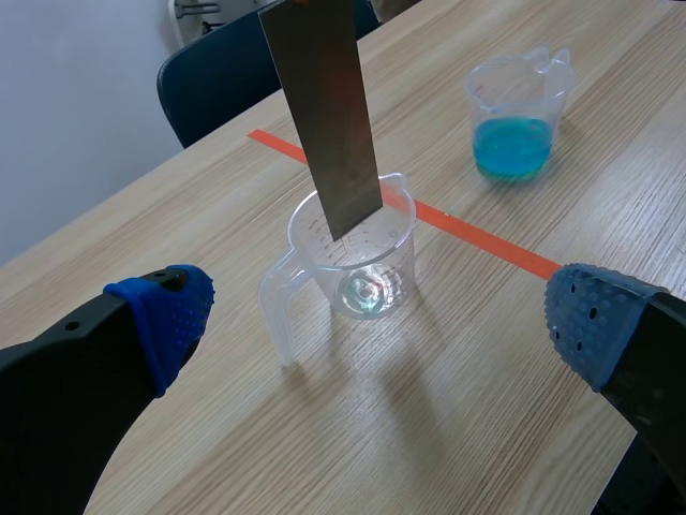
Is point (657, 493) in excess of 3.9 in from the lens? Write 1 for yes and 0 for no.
1

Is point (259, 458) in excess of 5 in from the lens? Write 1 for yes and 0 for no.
1

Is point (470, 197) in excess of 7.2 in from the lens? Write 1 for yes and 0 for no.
1

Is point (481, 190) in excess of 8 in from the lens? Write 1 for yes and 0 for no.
1

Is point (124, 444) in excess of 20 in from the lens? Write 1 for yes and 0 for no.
0

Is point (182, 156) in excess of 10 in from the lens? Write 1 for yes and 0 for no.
1

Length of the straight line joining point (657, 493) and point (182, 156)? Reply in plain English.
The direct distance between point (657, 493) and point (182, 156) works out to 23.9 in.

